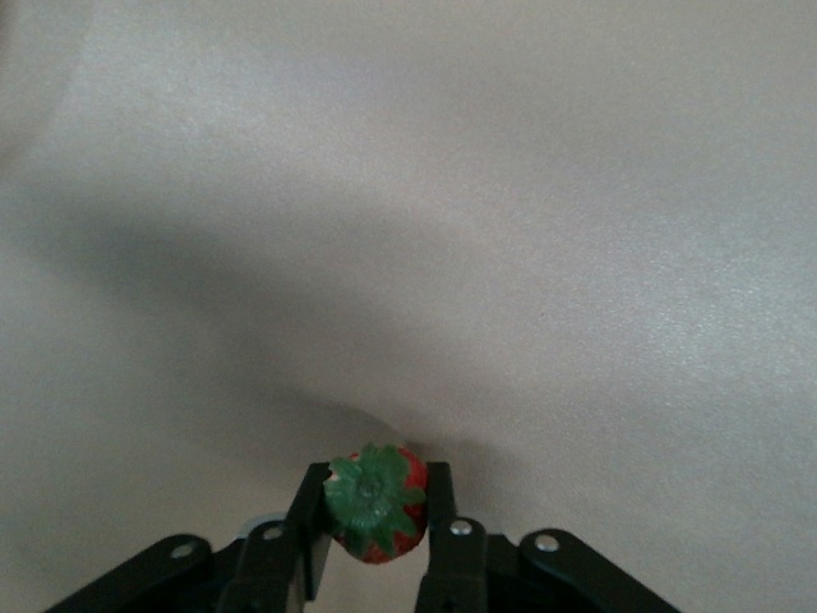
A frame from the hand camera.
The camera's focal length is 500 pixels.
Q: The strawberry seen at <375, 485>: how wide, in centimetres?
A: About 2.7 cm, judging by the image.
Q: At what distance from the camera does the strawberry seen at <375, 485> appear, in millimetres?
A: Somewhere near 138 mm.
